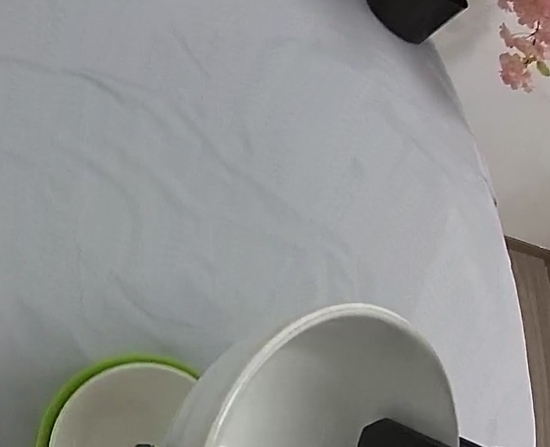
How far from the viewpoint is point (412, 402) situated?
162mm

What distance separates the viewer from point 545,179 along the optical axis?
131.7 centimetres

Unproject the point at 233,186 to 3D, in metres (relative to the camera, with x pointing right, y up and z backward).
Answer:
(-0.032, 0.030, -0.383)

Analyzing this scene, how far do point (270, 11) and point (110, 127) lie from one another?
268 mm

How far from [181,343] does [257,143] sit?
19.1cm

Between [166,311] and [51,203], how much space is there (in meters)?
0.11

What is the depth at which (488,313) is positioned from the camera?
1.654 ft

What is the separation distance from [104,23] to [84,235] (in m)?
0.21

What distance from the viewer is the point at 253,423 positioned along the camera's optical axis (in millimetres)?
151

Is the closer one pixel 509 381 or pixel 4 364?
pixel 4 364

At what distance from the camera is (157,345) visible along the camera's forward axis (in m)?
0.30

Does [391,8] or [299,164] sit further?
[391,8]

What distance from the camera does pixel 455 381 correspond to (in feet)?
1.43

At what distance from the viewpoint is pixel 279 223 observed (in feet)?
1.29

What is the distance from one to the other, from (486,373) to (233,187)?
0.33 meters

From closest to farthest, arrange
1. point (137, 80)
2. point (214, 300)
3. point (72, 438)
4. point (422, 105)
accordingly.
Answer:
point (72, 438)
point (214, 300)
point (137, 80)
point (422, 105)

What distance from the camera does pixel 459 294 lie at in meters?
0.48

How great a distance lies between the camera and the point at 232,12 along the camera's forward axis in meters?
0.48

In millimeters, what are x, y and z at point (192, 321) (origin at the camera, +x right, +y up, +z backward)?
(-56, -67, -319)

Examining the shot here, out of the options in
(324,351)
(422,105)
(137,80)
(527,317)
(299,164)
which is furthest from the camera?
(527,317)

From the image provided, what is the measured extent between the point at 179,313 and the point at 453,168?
410 millimetres

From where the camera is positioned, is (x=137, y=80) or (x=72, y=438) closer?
(x=72, y=438)

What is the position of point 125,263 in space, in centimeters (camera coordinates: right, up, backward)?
(-10.0, -2.6, -31.1)
